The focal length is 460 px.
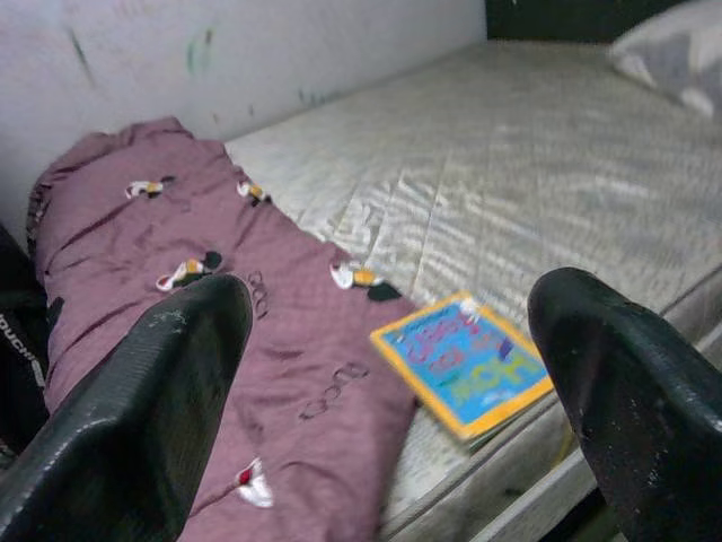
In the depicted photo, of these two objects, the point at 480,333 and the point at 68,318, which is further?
the point at 68,318

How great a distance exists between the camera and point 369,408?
0.447 meters

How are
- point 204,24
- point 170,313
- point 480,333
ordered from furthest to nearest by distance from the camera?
1. point 204,24
2. point 480,333
3. point 170,313

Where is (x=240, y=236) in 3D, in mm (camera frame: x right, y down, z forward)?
(-227, -68, 859)

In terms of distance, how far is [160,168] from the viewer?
3.839ft

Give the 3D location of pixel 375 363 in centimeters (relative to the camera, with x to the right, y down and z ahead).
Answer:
(1.4, 10.1, 51.7)

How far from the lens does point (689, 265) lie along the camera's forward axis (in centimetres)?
60.7

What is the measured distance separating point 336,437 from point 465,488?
0.133 meters

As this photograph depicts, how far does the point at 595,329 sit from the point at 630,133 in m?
1.026

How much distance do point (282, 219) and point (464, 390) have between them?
1.744 feet

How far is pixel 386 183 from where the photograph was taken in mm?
955

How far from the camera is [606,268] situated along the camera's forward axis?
627 mm

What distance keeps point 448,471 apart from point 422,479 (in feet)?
0.086

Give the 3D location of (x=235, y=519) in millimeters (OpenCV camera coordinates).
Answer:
(-116, 226, 421)

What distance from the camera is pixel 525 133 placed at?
1.012 meters

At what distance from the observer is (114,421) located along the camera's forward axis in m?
0.056

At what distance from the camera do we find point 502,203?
0.804 m

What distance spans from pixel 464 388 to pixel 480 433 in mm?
55

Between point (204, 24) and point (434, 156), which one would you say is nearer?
point (434, 156)

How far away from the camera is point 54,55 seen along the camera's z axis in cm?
114.1

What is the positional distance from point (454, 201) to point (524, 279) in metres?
0.249

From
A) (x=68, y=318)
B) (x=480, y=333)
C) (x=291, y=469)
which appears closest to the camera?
(x=291, y=469)

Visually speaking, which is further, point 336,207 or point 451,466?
point 336,207
